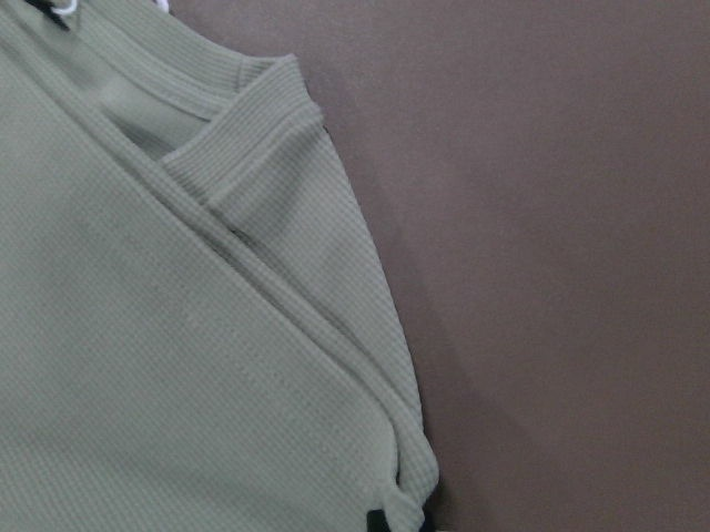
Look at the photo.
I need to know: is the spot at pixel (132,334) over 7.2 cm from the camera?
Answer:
Yep.
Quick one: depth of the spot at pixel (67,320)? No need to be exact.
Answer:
~17 cm.
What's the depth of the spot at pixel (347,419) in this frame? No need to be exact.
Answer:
~16 cm.
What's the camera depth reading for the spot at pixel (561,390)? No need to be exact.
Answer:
~16 cm.
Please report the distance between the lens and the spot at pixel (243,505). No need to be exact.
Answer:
~16 cm.
